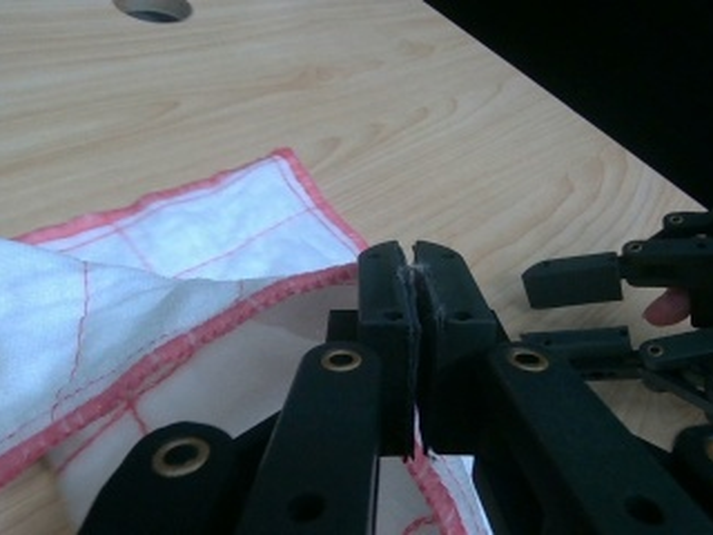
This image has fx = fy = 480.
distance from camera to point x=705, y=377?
16.2 centimetres.

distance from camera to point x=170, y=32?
30.8 centimetres.

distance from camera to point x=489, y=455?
7.5 centimetres.

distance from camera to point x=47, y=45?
26.8 centimetres.

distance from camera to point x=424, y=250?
10.9 centimetres.

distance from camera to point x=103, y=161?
22.7 centimetres.

